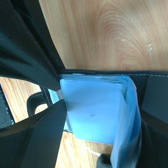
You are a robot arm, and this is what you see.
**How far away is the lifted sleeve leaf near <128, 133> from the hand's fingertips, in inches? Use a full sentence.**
The separation between the fingertips and the lifted sleeve leaf near <128, 133> measures 2.4 inches.

